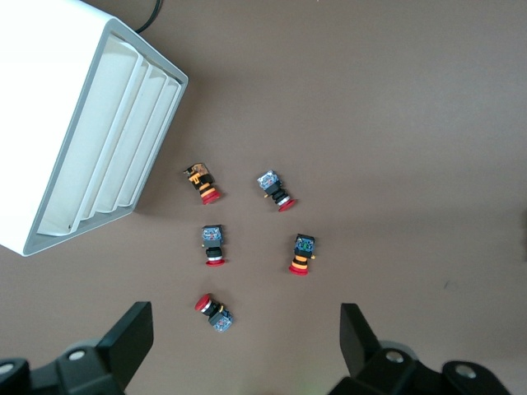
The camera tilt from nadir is 9°.
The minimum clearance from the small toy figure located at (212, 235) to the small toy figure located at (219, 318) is 7 centimetres.
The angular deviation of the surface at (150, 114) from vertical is 4°.
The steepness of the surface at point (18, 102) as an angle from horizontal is 3°.
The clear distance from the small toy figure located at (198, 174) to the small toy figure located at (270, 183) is 8 centimetres.
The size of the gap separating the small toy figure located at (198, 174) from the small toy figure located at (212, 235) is 4 centimetres.
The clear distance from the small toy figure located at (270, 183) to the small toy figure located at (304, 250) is 6 centimetres.
